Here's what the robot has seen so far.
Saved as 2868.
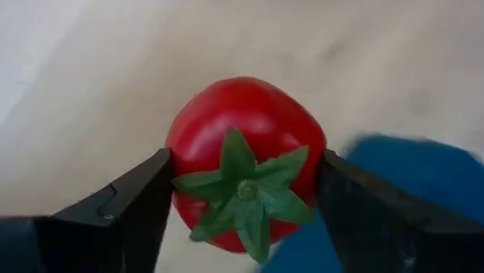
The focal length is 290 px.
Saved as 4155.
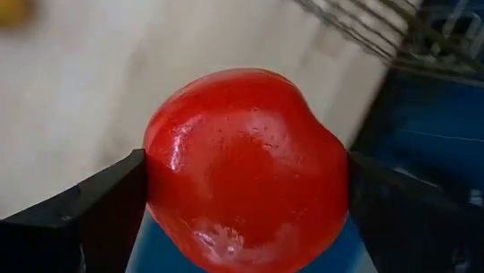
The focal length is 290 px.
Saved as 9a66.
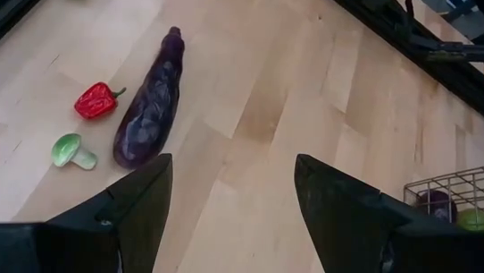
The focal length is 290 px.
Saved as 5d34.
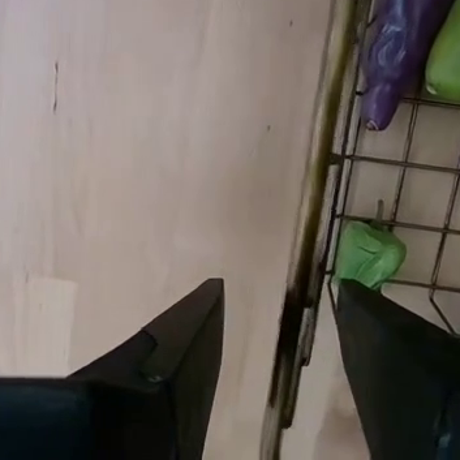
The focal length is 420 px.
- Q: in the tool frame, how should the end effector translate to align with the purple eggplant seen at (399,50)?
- 5.6cm right, 6.6cm up
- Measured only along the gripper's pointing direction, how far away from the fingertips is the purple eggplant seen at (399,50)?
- 9.4cm
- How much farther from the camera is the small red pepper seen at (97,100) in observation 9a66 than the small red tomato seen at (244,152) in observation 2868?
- 16.9cm
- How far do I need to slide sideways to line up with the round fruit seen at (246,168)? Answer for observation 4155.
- 0.1cm right
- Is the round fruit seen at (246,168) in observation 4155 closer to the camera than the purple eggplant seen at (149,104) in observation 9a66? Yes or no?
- yes
